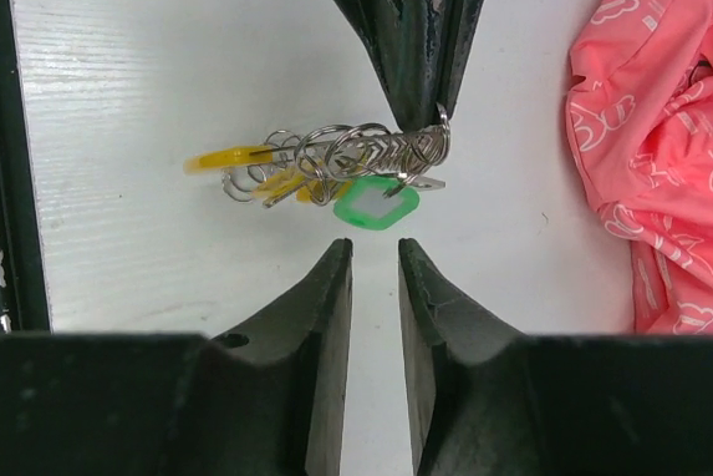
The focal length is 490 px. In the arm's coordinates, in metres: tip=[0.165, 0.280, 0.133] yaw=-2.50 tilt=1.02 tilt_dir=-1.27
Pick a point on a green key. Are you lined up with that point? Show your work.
Green key: pixel (363, 208)
Going straight down, the gripper lands at: (266, 234)
Gap right in the image ≈ 0.001 m
Gap up in the image ≈ 0.012 m
Image right, in the arm's axes = (cos(yaw), sin(yaw)) = (cos(-2.50), sin(-2.50)) = (-0.801, -0.598)
Image up, in the arm's axes = (-sin(yaw), cos(yaw)) = (0.598, -0.801)
Move = gap right × image right + gap up × image up = 0.001 × (-0.801, -0.598) + 0.012 × (0.598, -0.801) = (0.006, -0.010) m
Goal = tip + move = (0.165, 0.280) + (0.006, -0.010) = (0.171, 0.270) m
Length of the move = √(0.006² + (-0.010)²) = 0.012 m
Lined up (within 0.02 m)? 0.012 < 0.02, so yes
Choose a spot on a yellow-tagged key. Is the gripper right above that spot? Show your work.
Yellow-tagged key: pixel (198, 165)
Going straight down, the gripper lands at: (266, 234)
Gap right in the image ≈ -0.035 m
Gap up in the image ≈ 0.035 m
Image right, in the arm's axes = (cos(yaw), sin(yaw)) = (cos(-2.50), sin(-2.50)) = (-0.801, -0.598)
Image up, in the arm's axes = (-sin(yaw), cos(yaw)) = (0.598, -0.801)
Move = gap right × image right + gap up × image up = -0.035 × (-0.801, -0.598) + 0.035 × (0.598, -0.801) = (0.049, -0.007) m
Goal = tip + move = (0.165, 0.280) + (0.049, -0.007) = (0.214, 0.273) m
Length of the move = √(0.049² + (-0.007)²) = 0.049 m
Lined up (within 0.02 m)? 0.049 ≥ 0.02, so no
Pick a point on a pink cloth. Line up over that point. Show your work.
Pink cloth: pixel (698, 175)
Going straight down, the gripper lands at: (266, 234)
Gap right in the image ≈ 0.313 m
Gap up in the image ≈ 0.038 m
Image right, in the arm's axes = (cos(yaw), sin(yaw)) = (cos(-2.50), sin(-2.50)) = (-0.801, -0.598)
Image up, in the arm's axes = (-sin(yaw), cos(yaw)) = (0.598, -0.801)
Move = gap right × image right + gap up × image up = 0.313 × (-0.801, -0.598) + 0.038 × (0.598, -0.801) = (-0.228, -0.218) m
Goal = tip + move = (0.165, 0.280) + (-0.228, -0.218) = (-0.063, 0.062) m
Length of the move = √((-0.228)² + (-0.218)²) = 0.315 m
Lined up before the move (within 0.02 m)? 0.315 ≥ 0.02, so no
